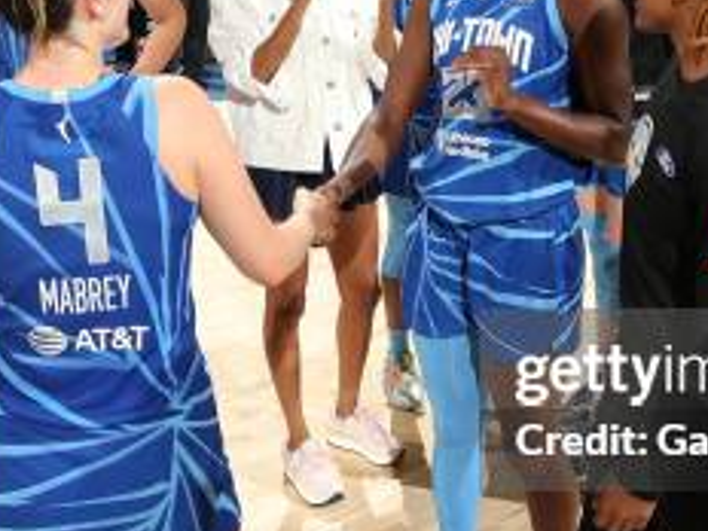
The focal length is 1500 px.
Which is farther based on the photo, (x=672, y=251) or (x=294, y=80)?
(x=294, y=80)

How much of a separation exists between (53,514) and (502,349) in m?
1.13

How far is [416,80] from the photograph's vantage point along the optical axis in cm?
324

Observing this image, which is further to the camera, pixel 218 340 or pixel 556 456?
pixel 218 340

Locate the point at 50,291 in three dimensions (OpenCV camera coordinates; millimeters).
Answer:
(-443, 37, 2184)

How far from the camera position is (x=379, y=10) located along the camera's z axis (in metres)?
4.17

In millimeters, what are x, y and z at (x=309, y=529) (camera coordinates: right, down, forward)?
(-118, 695, 4006)

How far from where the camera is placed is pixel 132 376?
225cm

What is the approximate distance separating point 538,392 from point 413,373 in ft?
5.38

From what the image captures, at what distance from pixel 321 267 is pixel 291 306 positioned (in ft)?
5.88

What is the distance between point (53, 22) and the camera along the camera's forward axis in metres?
2.15

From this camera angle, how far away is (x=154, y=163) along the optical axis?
2166mm

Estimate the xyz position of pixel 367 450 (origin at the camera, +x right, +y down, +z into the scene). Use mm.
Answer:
(38, 529, 4358)

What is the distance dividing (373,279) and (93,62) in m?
2.16

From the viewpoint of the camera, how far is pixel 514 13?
297cm

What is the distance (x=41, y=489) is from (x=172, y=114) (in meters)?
0.60

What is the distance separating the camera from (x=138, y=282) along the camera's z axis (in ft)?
7.26

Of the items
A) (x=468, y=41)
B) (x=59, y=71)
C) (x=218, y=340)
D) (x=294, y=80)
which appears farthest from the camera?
(x=218, y=340)

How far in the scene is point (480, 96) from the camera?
9.81 feet

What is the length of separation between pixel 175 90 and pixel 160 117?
54 millimetres

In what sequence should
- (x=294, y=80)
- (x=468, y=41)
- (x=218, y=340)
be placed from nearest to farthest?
(x=468, y=41), (x=294, y=80), (x=218, y=340)

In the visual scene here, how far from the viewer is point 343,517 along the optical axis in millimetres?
4070

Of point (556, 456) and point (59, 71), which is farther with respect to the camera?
point (556, 456)
